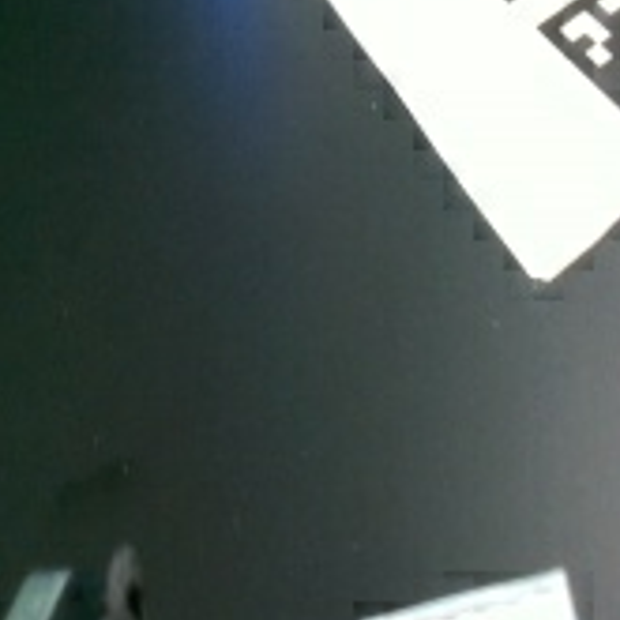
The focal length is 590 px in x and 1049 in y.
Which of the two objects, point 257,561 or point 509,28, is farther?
point 509,28

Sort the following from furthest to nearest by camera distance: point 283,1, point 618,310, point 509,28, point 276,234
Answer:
point 283,1
point 509,28
point 276,234
point 618,310

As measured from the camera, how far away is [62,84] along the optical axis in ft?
0.780

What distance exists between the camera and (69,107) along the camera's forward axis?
23.0cm

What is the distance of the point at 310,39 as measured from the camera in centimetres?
22.6

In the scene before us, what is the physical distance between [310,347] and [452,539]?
0.049m

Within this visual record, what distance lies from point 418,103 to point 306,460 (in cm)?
9.0

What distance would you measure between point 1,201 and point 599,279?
0.616 feet

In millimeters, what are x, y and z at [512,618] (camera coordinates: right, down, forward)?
(29, 25, 83)

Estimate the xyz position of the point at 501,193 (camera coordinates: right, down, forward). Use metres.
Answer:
(0.056, -0.019, 0.171)

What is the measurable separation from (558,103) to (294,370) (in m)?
0.101

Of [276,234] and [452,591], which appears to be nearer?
[452,591]

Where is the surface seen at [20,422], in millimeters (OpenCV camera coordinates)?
(-74, 16, 161)

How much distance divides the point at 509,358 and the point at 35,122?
17.8cm

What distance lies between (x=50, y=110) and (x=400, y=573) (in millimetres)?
172

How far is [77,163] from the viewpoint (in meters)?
0.212

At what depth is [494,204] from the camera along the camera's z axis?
169 mm

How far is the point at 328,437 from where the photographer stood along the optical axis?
0.465ft

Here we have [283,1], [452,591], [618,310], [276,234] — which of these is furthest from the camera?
[283,1]

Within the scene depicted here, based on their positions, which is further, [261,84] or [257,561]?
[261,84]

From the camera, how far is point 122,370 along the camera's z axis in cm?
16.3

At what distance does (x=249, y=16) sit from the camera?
241 mm

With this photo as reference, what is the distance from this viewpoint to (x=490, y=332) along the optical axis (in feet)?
0.486
